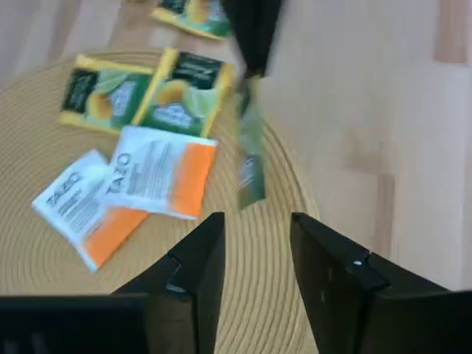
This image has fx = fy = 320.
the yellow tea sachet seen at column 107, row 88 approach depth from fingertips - 184 mm
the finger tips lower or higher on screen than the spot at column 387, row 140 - Lower
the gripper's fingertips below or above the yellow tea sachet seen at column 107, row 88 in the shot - Below
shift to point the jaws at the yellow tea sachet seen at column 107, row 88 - Left: 117 mm and up: 29 mm
